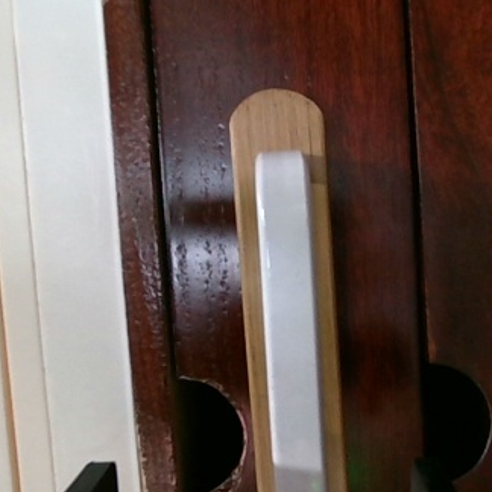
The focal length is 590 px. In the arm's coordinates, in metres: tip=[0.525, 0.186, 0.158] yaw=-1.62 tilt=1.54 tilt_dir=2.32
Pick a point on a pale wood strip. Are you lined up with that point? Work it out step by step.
Pale wood strip: at (328, 342)
Going straight down, the gripper lands at: (281, 445)
Error right in the picture ≈ -0.027 m (measured parallel to the ground, though from here the point appears right of the landing spot)
Error up in the picture ≈ 0.008 m
Picture right, in the arm's axes = (cos(yaw), sin(yaw)) = (cos(-1.62), sin(-1.62)) = (-0.049, -0.999)
Picture up, in the arm's axes = (-sin(yaw), cos(yaw)) = (0.999, -0.049)
Move = error right × picture right + error up × picture up = -0.027 × (-0.049, -0.999) + 0.008 × (0.999, -0.049) = (0.009, 0.027) m
Target = tip + move = (0.525, 0.186) + (0.009, 0.027) = (0.534, 0.213) m
Distance to move = √(0.009² + 0.027²) = 0.028 m
Lined up (within 0.02 m)? 0.028 ≥ 0.02, so no
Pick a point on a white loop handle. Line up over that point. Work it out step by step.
White loop handle: at (295, 387)
Going straight down, the gripper lands at: (281, 445)
Error right in the picture ≈ -0.011 m (measured parallel to the ground, though from here the point appears right of the landing spot)
Error up in the picture ≈ 0.015 m
Picture right, in the arm's axes = (cos(yaw), sin(yaw)) = (cos(-1.62), sin(-1.62)) = (-0.049, -0.999)
Picture up, in the arm's axes = (-sin(yaw), cos(yaw)) = (0.999, -0.049)
Move = error right × picture right + error up × picture up = -0.011 × (-0.049, -0.999) + 0.015 × (0.999, -0.049) = (0.016, 0.010) m
Target = tip + move = (0.525, 0.186) + (0.016, 0.010) = (0.541, 0.196) m
Distance to move = √(0.016² + 0.010²) = 0.019 m
Lined up to begin with (within 0.02 m)? 0.019 < 0.02, so yes
